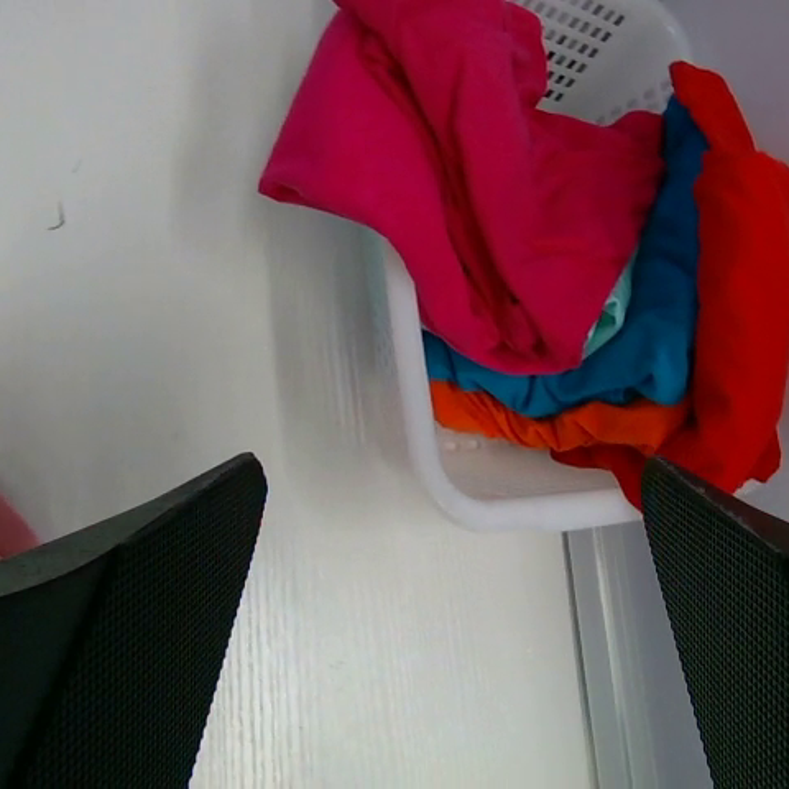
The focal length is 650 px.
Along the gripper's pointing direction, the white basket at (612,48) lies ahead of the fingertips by 16.0 inches.
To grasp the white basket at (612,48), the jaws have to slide right.
